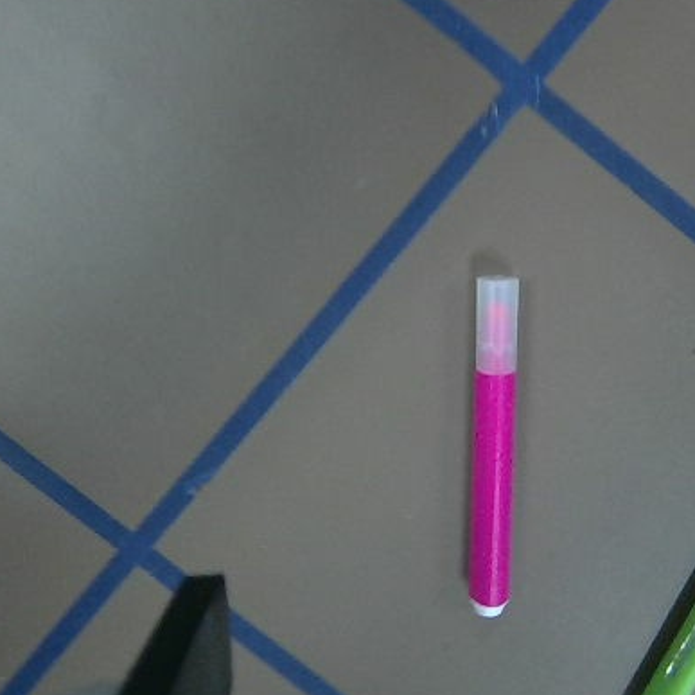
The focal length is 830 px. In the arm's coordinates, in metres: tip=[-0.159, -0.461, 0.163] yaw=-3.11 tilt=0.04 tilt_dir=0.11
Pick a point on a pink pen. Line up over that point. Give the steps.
Pink pen: pixel (496, 293)
Going straight down, the gripper lands at: (464, 400)
Offset right in the image ≈ 0.012 m
Offset up in the image ≈ 0.042 m
Image right, in the arm's axes = (cos(yaw), sin(yaw)) = (cos(-3.11), sin(-3.11)) = (-1.000, -0.032)
Image up, in the arm's axes = (-sin(yaw), cos(yaw)) = (0.032, -1.000)
Move = offset right × image right + offset up × image up = 0.012 × (-1.000, -0.032) + 0.042 × (0.032, -1.000) = (-0.011, -0.042) m
Goal = tip + move = (-0.159, -0.461) + (-0.011, -0.042) = (-0.170, -0.503) m
Length of the move = √((-0.011)² + (-0.042)²) = 0.043 m
Lined up before moving (within 0.02 m)? 0.043 ≥ 0.02, so no
